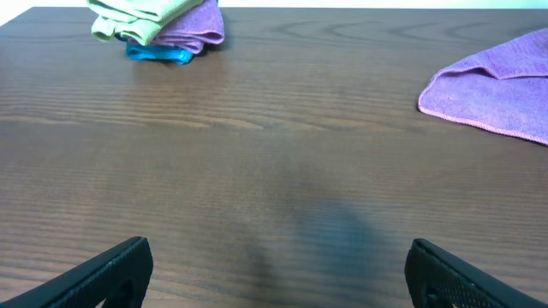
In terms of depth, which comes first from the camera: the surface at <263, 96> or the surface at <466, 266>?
The surface at <466, 266>.

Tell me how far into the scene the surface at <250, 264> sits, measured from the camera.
21.5 centimetres.

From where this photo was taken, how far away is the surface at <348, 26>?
48.5 centimetres.

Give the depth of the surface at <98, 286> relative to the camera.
6.9 centimetres.

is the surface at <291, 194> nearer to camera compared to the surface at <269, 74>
Yep.

